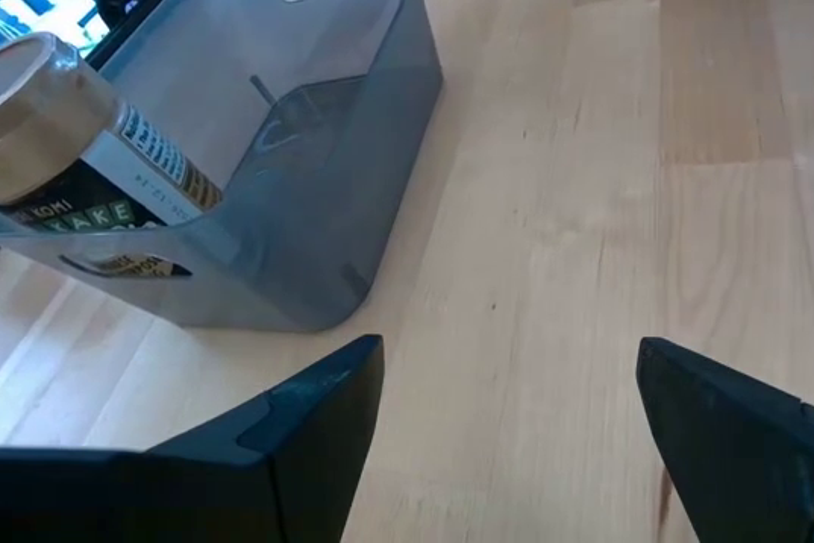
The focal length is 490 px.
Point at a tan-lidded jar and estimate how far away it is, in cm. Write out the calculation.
Position in the image: (73, 164)
Opposite edges: (12, 217), (124, 102)
Size in pixels = √((124 - 12)² + (217 - 102)²) = 161 px
Physical size ≈ 5.5 cm
Depth = focal length × physical size / size in pixels = 490 × 5.5 / 161 = 16.7 cm
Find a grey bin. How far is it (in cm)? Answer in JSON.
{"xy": [285, 87], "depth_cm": 32.0}
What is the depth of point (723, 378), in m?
0.08
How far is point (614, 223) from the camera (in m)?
0.19
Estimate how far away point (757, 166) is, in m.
0.19
